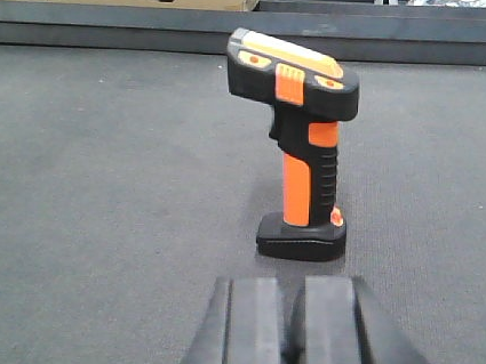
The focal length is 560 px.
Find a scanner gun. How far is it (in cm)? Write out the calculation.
Location: (301, 144)
Edges: (277, 256), (295, 45)
Apparent size = √((295 - 277)² + (256 - 45)²) = 212 px
Physical size ≈ 18.0 cm
Distance = focal length · physical size / apparent size = 560 · 18.0 / 212 = 47.5 cm
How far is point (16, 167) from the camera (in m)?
0.627
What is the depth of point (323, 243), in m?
0.473
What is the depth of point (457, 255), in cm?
49.2
